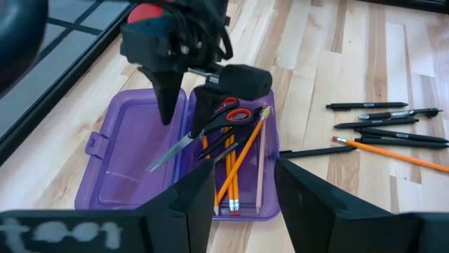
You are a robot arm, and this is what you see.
> How far laterally do the gripper fingers have to travel to be aligned with the black pen near (344,106)?
A) left by 197 mm
B) right by 197 mm
B) right by 197 mm
> Robot, how far are your fingertips from the lid near (133,139)?
A) 152 mm
B) 314 mm
C) 74 mm
B) 314 mm
> How far ahead of your fingertips is the black pen near (344,106), counting only the way the gripper faces?
A) 62 mm
B) 175 mm
C) 104 mm
D) 293 mm
D) 293 mm
